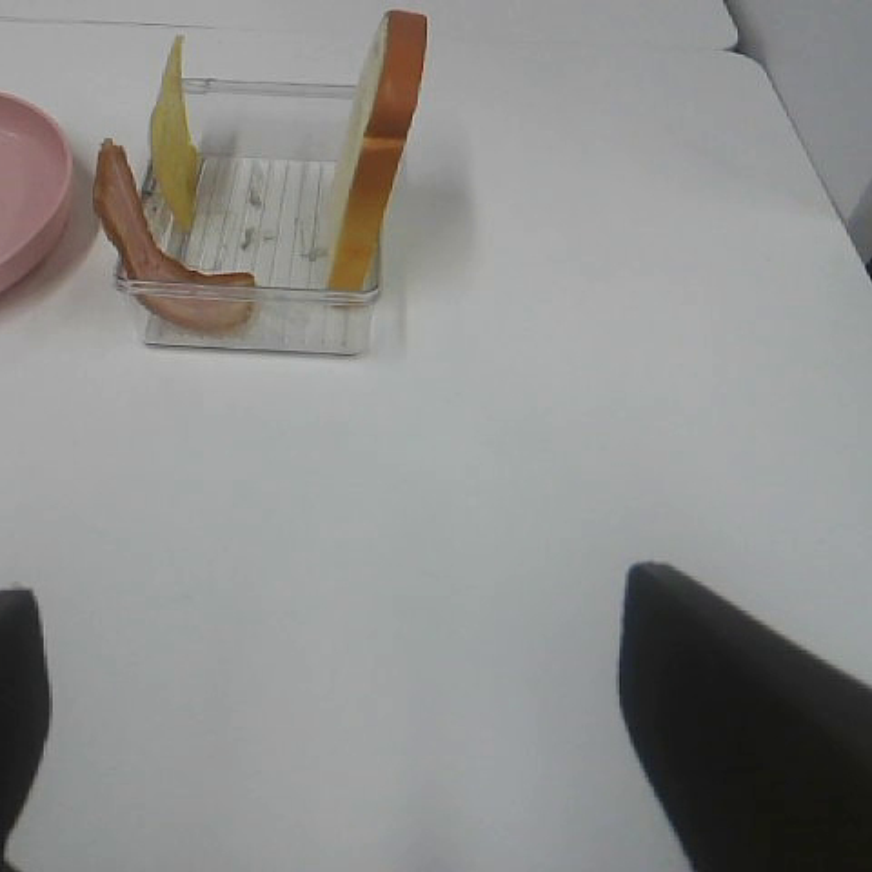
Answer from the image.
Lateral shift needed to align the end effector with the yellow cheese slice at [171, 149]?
8 cm to the left.

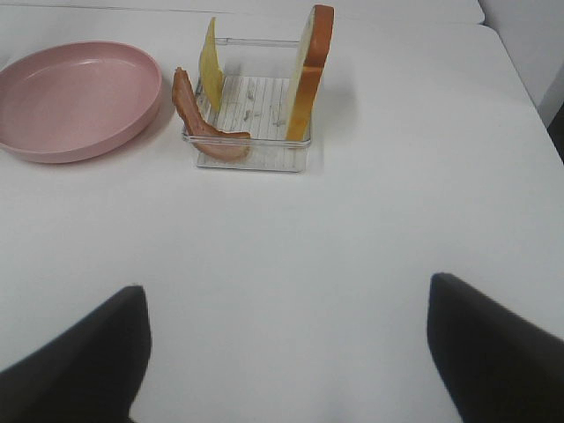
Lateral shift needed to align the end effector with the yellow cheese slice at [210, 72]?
8 cm to the left.

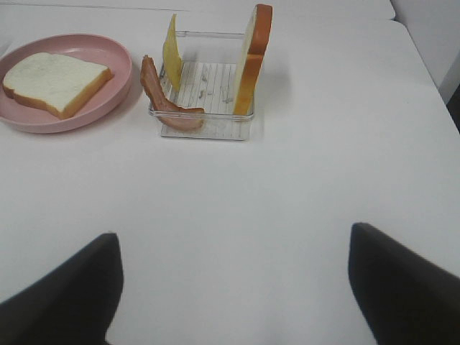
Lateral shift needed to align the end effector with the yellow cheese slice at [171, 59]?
8 cm to the left.

